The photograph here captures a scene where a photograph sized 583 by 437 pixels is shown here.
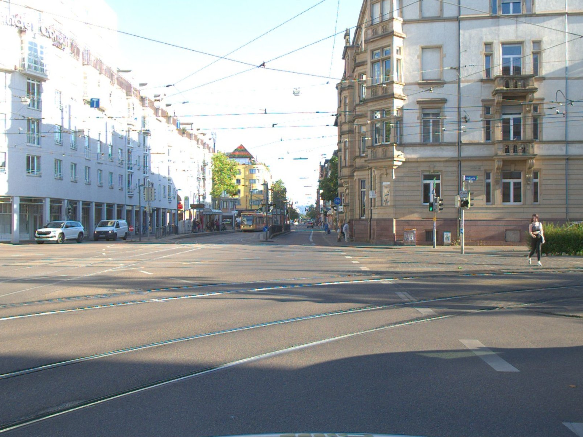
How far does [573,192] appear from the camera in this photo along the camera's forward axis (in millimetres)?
37374

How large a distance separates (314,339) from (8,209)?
46.8 metres

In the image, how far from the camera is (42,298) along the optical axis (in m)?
11.7

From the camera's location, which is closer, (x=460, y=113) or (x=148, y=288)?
(x=148, y=288)

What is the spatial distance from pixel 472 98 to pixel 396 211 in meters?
8.48

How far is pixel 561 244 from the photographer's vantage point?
91.4 feet

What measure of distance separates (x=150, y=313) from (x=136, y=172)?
213 feet

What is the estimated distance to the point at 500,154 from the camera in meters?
36.9

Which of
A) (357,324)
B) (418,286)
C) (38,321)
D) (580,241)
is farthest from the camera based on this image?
(580,241)

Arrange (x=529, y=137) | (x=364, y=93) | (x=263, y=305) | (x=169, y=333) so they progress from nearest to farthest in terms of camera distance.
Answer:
(x=169, y=333)
(x=263, y=305)
(x=529, y=137)
(x=364, y=93)

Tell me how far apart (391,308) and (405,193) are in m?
29.6

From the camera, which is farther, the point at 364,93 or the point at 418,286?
the point at 364,93

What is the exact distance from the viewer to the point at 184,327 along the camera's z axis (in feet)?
27.5

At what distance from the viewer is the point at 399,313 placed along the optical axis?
32.2ft

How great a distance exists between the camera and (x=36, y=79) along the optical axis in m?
46.7

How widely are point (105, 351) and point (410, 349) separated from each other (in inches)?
140

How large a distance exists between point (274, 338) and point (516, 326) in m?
3.54

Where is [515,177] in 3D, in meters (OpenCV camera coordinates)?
(16.45, -2.90, 43.18)

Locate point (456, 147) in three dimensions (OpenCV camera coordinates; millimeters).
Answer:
(10789, -4446, 38438)

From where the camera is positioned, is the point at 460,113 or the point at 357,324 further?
the point at 460,113

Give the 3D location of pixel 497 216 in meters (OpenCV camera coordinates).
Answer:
(13.21, -0.12, 37.61)

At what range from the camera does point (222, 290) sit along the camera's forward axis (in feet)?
43.1

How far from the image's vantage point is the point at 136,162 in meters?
72.0
